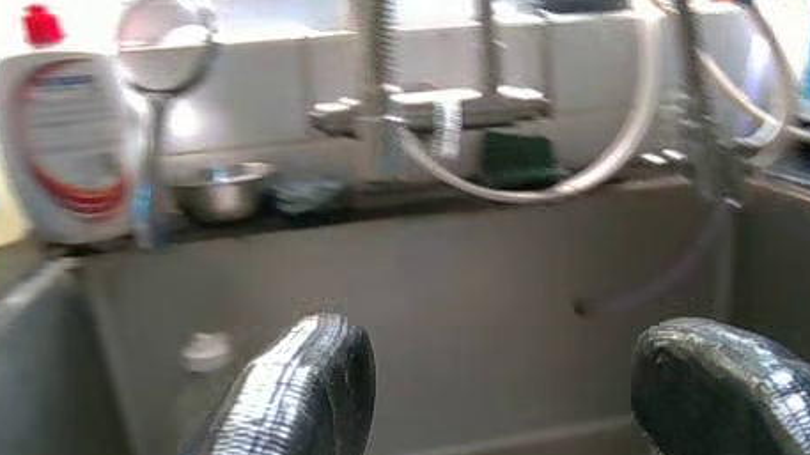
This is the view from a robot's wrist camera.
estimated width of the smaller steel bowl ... 6.3 cm
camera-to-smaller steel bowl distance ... 51.8 cm
